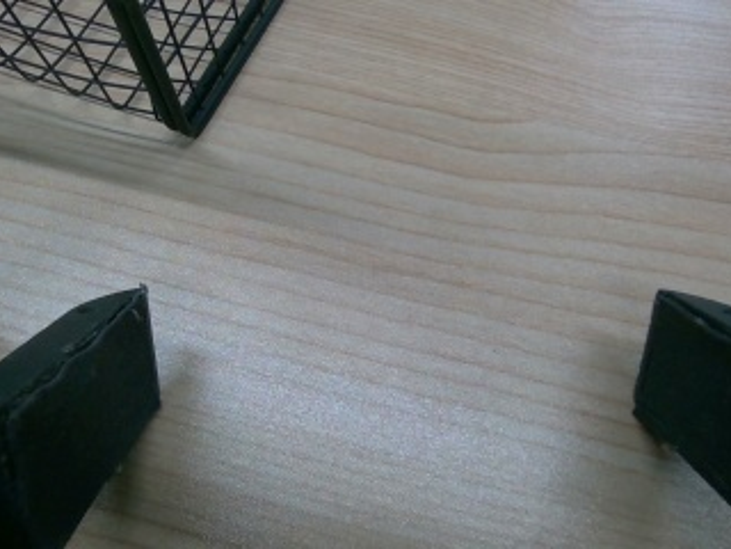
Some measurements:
Please report the distance between the lens and the surface at (x=423, y=30).

It's 14.4 cm away.

Camera-to-surface at (x=599, y=476) range?

Around 9.0 cm.

Does the surface at (x=62, y=142) lie farther from the camera than the surface at (x=209, y=520)? Answer yes or no.

yes

